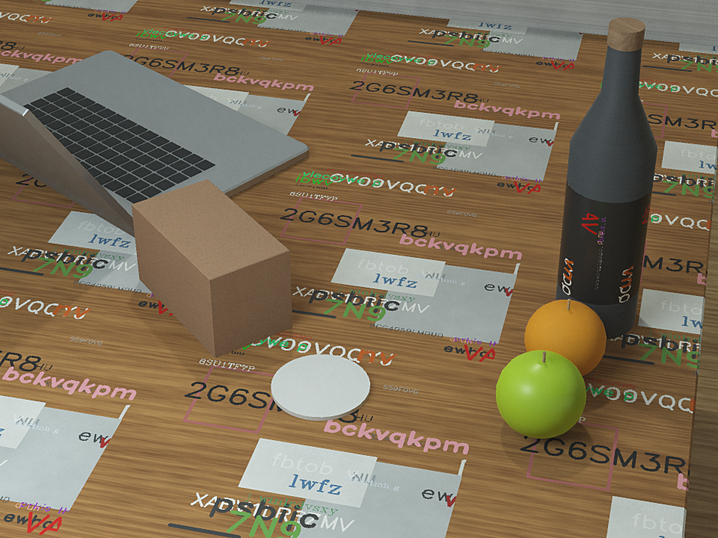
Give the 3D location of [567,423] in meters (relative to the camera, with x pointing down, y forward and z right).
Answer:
(0.128, 1.215, 0.173)

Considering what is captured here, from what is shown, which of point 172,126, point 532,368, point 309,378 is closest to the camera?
point 532,368

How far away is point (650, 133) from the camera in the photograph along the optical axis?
1265 millimetres

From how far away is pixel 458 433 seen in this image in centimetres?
125.1

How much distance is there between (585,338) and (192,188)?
40.8 centimetres

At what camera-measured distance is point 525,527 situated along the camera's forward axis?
115.9cm

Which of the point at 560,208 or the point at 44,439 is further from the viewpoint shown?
the point at 560,208

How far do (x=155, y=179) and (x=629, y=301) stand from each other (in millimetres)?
534

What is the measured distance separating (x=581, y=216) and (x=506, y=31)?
66.1 centimetres

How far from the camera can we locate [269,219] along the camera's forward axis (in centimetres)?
153.0

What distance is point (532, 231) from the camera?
59.47 inches

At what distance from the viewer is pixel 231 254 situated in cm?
131.9

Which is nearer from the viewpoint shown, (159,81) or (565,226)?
(565,226)

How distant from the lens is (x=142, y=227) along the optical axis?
138.4cm

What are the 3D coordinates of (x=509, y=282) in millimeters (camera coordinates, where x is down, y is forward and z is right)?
(13, 1436, 148)

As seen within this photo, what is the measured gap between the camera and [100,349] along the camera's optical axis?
1348 millimetres

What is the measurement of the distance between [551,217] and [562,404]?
1.208 feet
